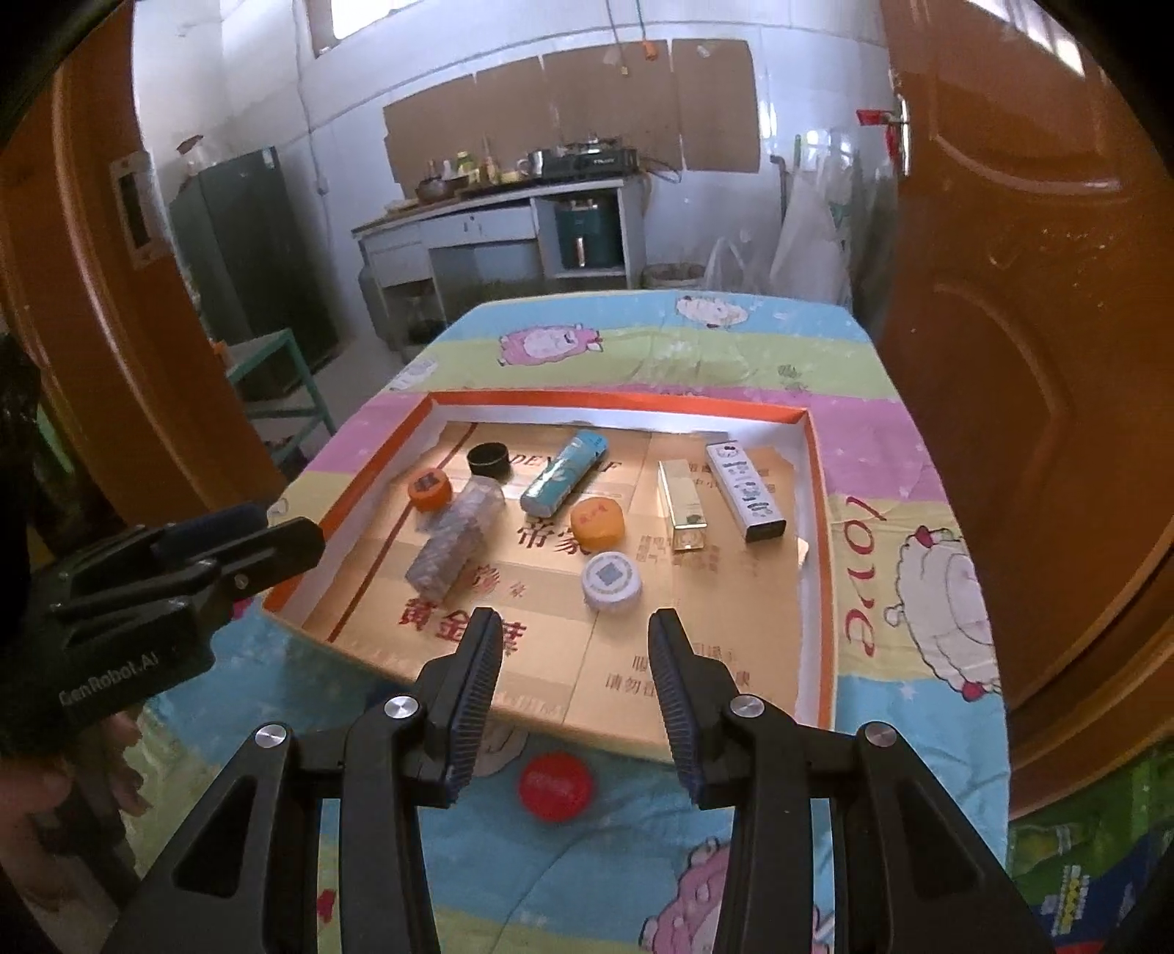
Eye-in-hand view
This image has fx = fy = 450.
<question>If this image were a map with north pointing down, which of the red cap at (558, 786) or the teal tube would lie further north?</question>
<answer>the red cap</answer>
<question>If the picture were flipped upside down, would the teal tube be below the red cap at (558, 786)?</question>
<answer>yes</answer>
